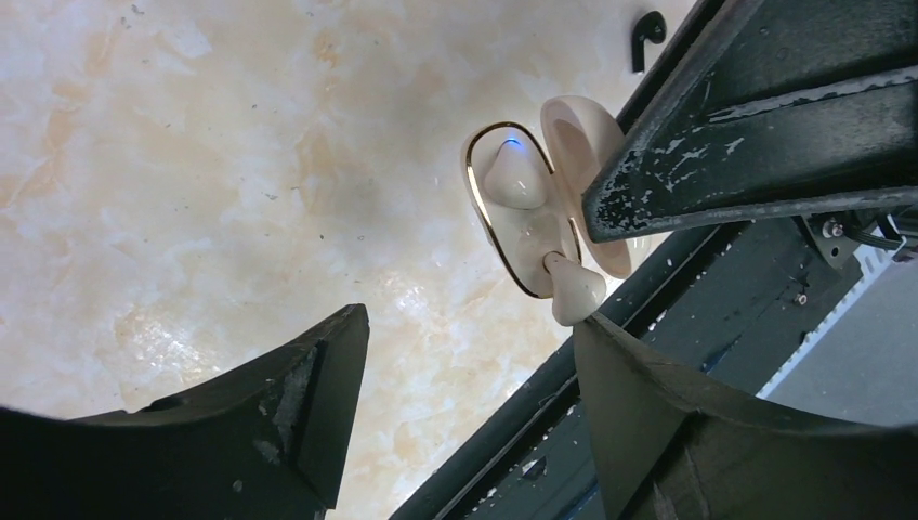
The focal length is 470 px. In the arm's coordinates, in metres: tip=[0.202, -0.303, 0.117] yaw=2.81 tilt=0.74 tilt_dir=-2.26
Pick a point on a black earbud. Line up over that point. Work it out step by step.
Black earbud: at (652, 24)
Where the gripper would land: (406, 261)
Gap right in the picture: about 0.136 m
Gap up in the picture: about 0.128 m
Picture right, in the arm's axes = (cos(yaw), sin(yaw)) = (cos(2.81), sin(2.81)) = (-0.946, 0.326)
Picture up, in the arm's axes = (-sin(yaw), cos(yaw)) = (-0.326, -0.946)
Move = gap right * picture right + gap up * picture up = 0.136 * (-0.946, 0.326) + 0.128 * (-0.326, -0.946) = (-0.170, -0.077) m
Goal = tip + move = (0.202, -0.303) + (-0.170, -0.077) = (0.032, -0.380) m
Length of the move = sqrt((-0.170)^2 + (-0.077)^2) = 0.187 m
Lined up to begin with (within 0.02 m)? 0.187 >= 0.02, so no
